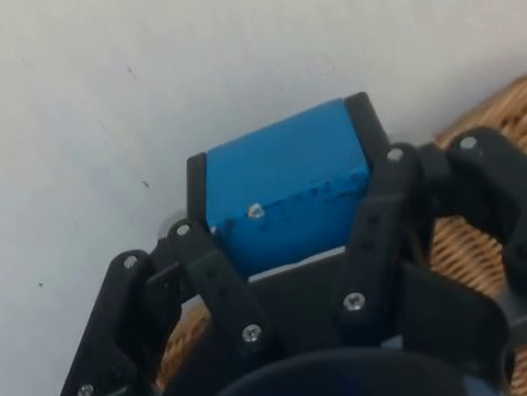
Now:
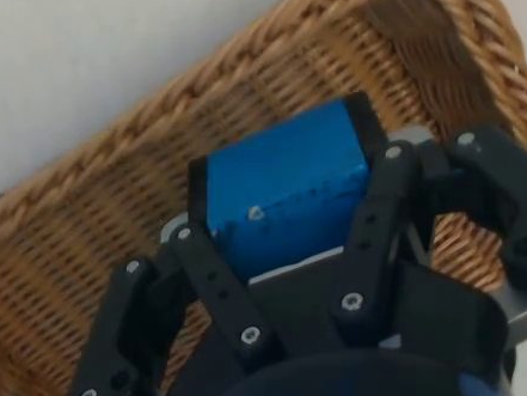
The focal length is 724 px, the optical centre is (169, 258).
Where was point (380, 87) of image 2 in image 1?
out of view
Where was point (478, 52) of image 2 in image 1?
out of view
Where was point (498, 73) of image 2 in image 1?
out of view
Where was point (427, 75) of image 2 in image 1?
out of view
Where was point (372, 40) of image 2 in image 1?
out of view
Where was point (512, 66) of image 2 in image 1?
out of view
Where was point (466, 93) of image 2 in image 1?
out of view
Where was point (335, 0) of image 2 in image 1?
out of view
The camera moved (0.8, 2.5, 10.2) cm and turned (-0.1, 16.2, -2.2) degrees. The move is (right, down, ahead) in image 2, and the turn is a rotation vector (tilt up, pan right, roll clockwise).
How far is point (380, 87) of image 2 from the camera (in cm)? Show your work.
Same point in image 1: out of view, so can't triangulate
Depth ≈ 31.1 cm
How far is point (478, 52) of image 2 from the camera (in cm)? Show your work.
Same point in image 1: out of view, so can't triangulate
Depth ≈ 24.9 cm
